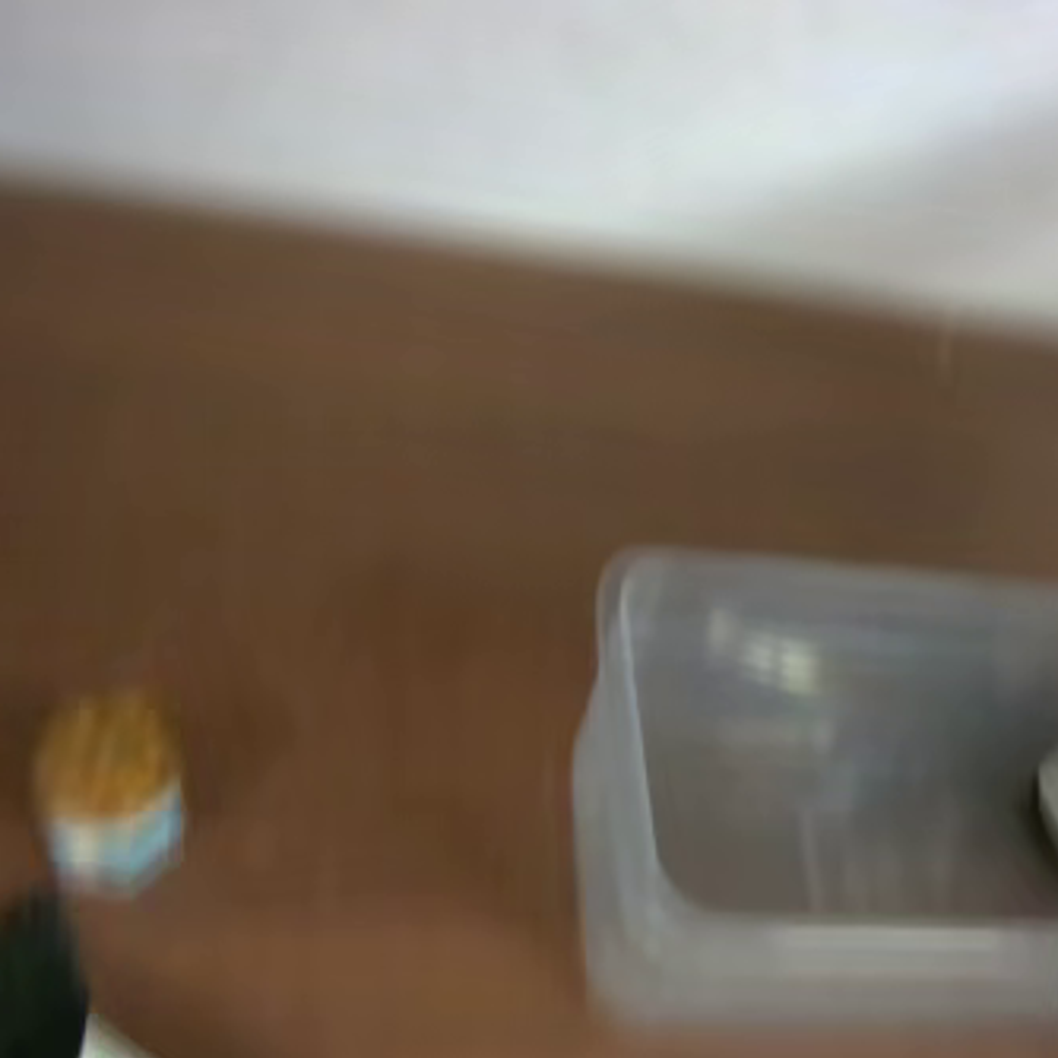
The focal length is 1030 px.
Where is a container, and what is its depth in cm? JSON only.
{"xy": [834, 707], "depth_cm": 41.3}
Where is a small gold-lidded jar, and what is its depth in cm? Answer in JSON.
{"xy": [112, 796], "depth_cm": 30.3}
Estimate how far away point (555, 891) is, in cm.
36.5
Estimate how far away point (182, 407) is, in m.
0.474
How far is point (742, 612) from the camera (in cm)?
36.0
